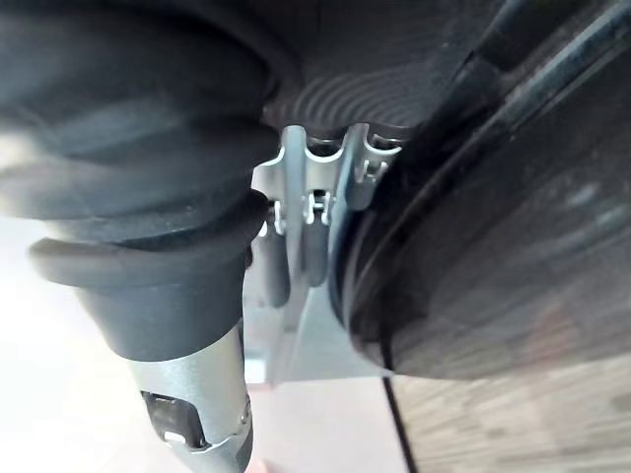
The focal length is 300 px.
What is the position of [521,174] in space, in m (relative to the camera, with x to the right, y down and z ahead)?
(0.046, -0.016, 0.064)

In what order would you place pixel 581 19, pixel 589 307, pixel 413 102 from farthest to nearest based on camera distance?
pixel 589 307, pixel 413 102, pixel 581 19

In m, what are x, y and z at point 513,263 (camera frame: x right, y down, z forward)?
(0.061, 0.004, 0.088)

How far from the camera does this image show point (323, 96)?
0.07 metres

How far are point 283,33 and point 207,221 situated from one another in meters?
0.04

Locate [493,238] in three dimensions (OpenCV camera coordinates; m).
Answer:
(0.050, -0.003, 0.079)

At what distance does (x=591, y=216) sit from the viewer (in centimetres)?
6.6

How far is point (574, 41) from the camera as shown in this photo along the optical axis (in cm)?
4.8

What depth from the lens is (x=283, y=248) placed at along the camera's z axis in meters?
0.12

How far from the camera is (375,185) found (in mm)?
96

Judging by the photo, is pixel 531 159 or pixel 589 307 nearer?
pixel 531 159

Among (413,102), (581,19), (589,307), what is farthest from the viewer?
(589,307)

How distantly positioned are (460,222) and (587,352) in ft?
0.28

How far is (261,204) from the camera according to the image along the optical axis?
0.07 m

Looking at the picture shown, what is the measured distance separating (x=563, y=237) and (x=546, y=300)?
37 millimetres

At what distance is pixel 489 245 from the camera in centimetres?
8.1

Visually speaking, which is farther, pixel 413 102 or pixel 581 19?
pixel 413 102

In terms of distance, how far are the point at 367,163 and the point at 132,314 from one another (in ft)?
0.24

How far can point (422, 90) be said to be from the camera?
0.214 ft

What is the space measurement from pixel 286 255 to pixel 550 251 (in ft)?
0.27

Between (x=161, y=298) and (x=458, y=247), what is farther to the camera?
(x=458, y=247)

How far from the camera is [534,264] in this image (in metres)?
0.09
